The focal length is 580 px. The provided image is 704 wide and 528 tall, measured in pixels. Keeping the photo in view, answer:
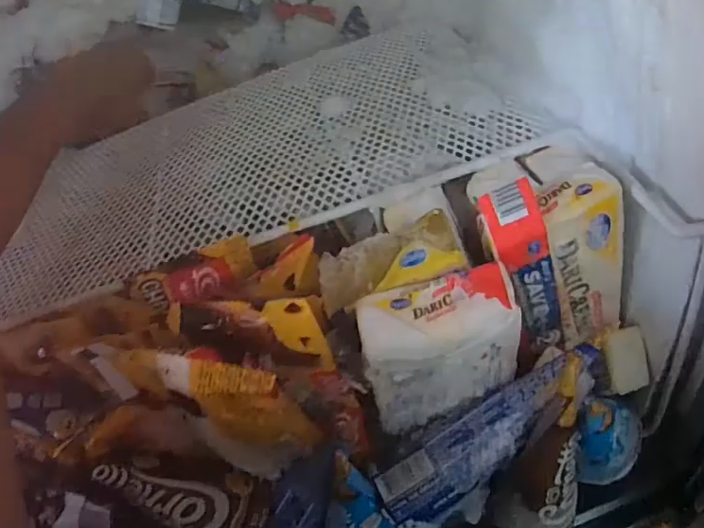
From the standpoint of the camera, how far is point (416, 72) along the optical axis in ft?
1.245

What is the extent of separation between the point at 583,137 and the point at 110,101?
368 mm

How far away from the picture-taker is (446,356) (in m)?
0.254

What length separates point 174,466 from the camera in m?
0.317

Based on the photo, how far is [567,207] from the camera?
251 millimetres

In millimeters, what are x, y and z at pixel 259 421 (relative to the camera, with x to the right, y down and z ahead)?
(-39, 69, 248)

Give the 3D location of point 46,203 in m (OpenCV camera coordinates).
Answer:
(-0.228, -0.046, 0.393)

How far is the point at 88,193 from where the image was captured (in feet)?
1.272

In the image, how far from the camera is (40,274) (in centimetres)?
33.0

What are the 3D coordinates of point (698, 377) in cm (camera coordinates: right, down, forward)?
(21.8, 6.7, 30.5)

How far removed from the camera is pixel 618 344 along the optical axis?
302 millimetres

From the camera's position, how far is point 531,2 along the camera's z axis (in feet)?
0.984

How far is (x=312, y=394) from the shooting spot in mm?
286
